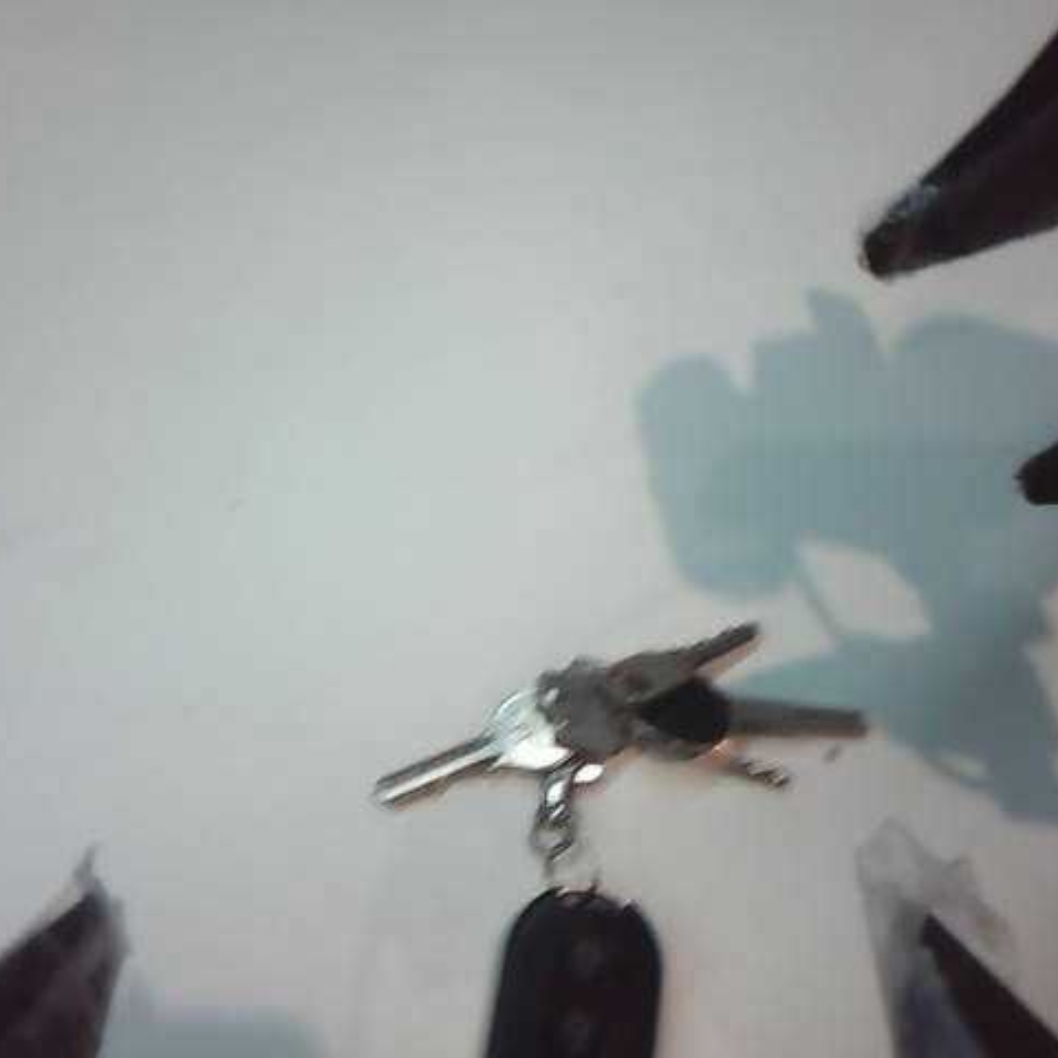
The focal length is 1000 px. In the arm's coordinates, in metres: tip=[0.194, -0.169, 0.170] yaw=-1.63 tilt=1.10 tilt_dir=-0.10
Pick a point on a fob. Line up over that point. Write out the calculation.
Fob: pixel (574, 988)
Going straight down, the gripper lands: below the picture
Offset right in the picture ≈ 0.019 m
Offset up in the picture ≈ 0.017 m
Picture right, in the arm's axes = (cos(yaw), sin(yaw)) = (cos(-1.63), sin(-1.63)) = (-0.059, -0.998)
Picture up, in the arm's axes = (-sin(yaw), cos(yaw)) = (0.998, -0.059)
Move = offset right * picture right + offset up * picture up = 0.019 * (-0.059, -0.998) + 0.017 * (0.998, -0.059) = (0.016, -0.020) m
Target = tip + move = (0.194, -0.169) + (0.016, -0.020) = (0.210, -0.189) m
Distance to move = sqrt(0.016^2 + (-0.020)^2) = 0.026 m
Lined up already (within 0.02 m)? 0.026 >= 0.02, so no
